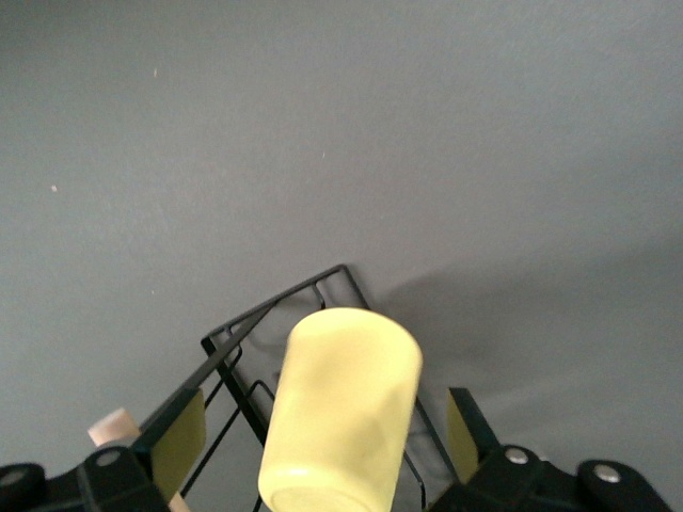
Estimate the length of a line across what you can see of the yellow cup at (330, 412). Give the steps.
Physical size ~ 6.3 cm
Opposite edges: (276, 401), (407, 429)
Apparent size = sqrt((407 - 276)**2 + (429 - 401)**2) = 134 px
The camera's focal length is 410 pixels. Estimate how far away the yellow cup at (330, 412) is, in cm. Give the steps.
Distance = focal length * physical size / apparent size = 410 * 6.3 / 134 = 19.3 cm
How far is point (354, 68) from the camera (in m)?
0.277
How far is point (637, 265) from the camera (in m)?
0.277
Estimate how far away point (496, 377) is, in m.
0.307
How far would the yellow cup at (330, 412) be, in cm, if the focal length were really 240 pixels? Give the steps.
Distance = focal length * physical size / apparent size = 240 * 6.3 / 134 = 11.3 cm
